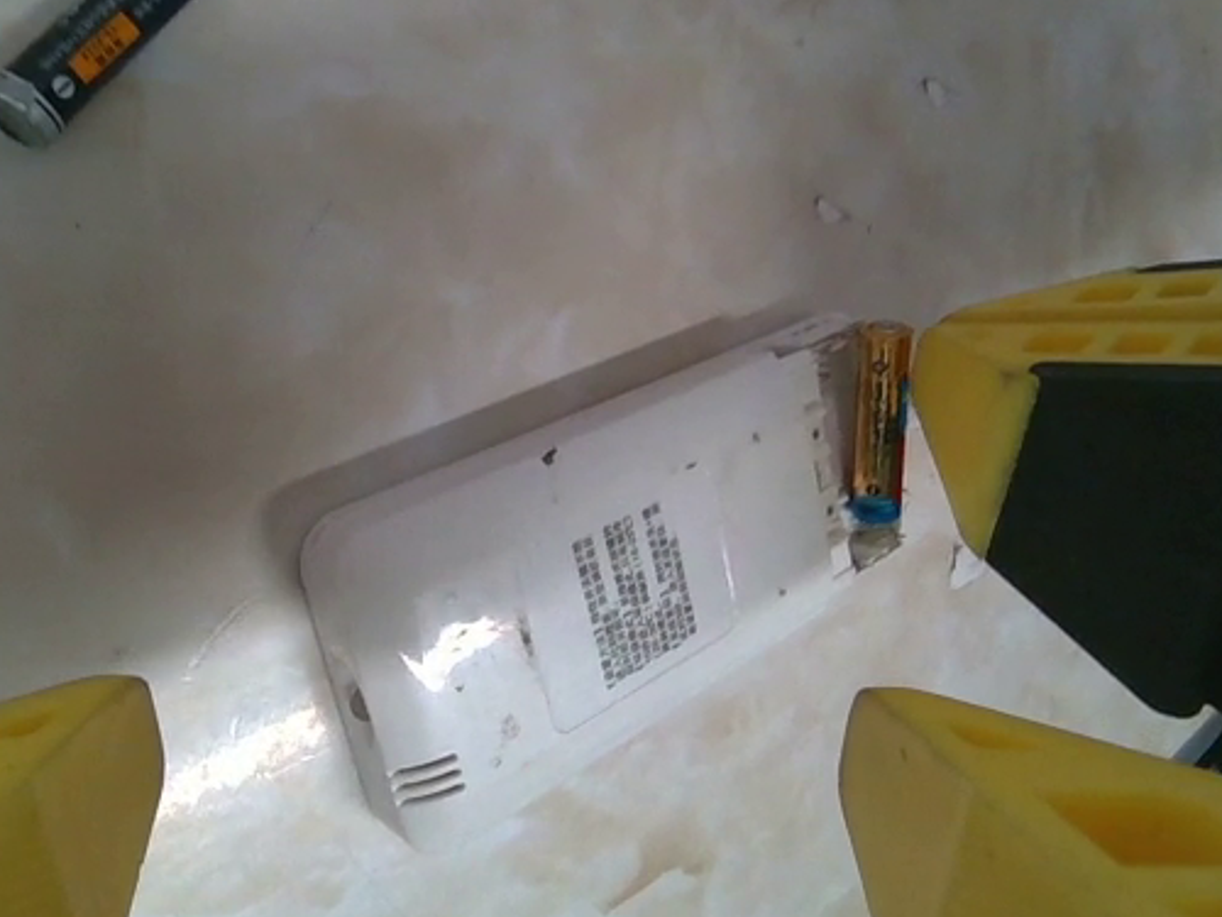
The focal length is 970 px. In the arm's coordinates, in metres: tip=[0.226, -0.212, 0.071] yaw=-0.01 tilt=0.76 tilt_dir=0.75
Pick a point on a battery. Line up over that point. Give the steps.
Battery: at (52, 79)
Where the gripper would land: (277, 624)
Error right in the picture ≈ -0.034 m
Error up in the picture ≈ 0.072 m
Picture right, in the arm's axes = (cos(yaw), sin(yaw)) = (cos(-0.01), sin(-0.01)) = (1.000, -0.010)
Picture up, in the arm's axes = (-sin(yaw), cos(yaw)) = (0.010, 1.000)
Move = error right × picture right + error up × picture up = -0.034 × (1.000, -0.010) + 0.072 × (0.010, 1.000) = (-0.033, 0.072) m
New position = tip + move = (0.226, -0.212) + (-0.033, 0.072) = (0.193, -0.140) m
Distance to move = √((-0.033)² + 0.072²) = 0.079 m
Lined up already (within 0.02 m)? 0.079 ≥ 0.02, so no
